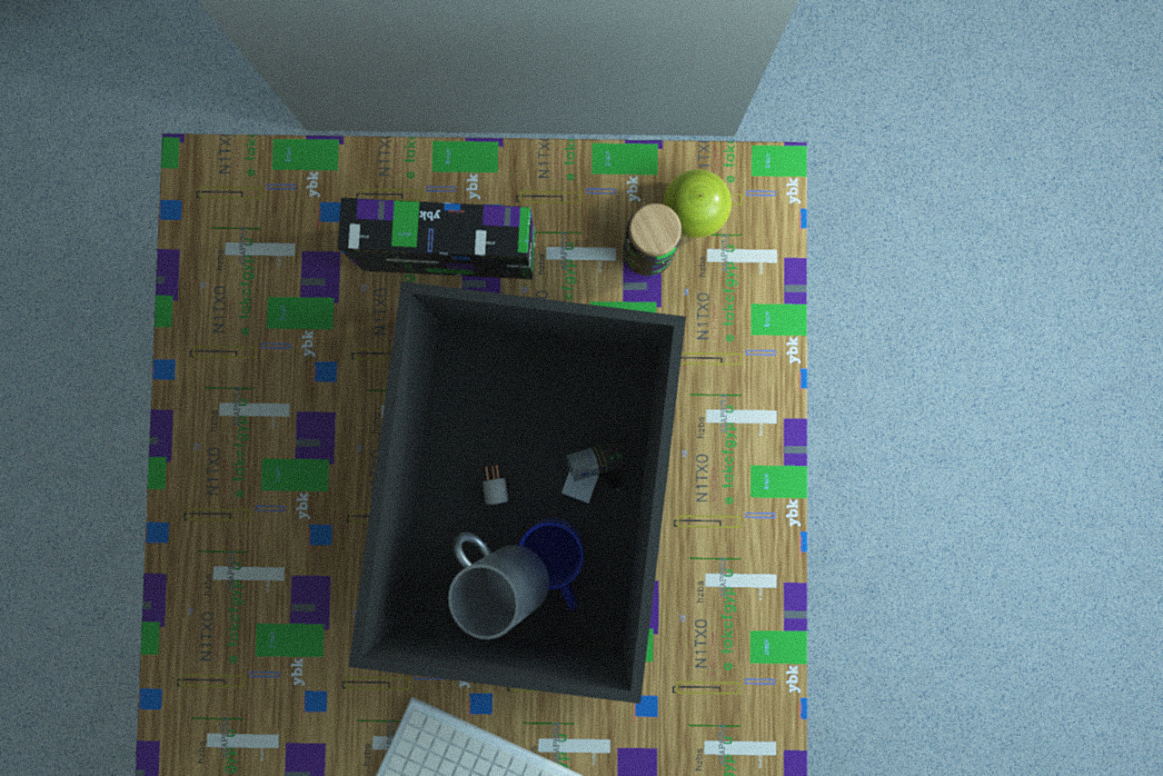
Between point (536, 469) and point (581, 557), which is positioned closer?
point (581, 557)

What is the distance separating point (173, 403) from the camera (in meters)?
1.329

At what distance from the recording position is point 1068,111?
6.863ft

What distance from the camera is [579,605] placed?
1.309 m

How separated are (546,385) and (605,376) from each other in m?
0.074

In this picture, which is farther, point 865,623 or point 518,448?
point 865,623

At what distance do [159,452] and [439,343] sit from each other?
0.372 metres

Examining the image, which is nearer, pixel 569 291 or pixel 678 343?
pixel 678 343

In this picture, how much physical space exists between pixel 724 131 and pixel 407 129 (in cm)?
61.4

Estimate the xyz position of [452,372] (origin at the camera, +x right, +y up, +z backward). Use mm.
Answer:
(-161, 20, -1329)

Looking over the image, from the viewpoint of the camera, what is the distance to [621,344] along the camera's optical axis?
4.366 ft

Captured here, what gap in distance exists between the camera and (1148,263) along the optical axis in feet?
6.794

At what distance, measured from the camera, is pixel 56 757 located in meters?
2.008

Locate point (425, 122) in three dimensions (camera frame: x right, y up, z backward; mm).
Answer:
(-296, 504, -2028)

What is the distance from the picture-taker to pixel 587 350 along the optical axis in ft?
4.365

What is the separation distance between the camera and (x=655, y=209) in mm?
1210

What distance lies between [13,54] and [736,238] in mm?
1586

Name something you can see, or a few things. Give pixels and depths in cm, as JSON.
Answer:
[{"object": "battery", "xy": [594, 461], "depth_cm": 125.8}, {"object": "mug", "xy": [490, 592], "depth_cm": 121.9}]
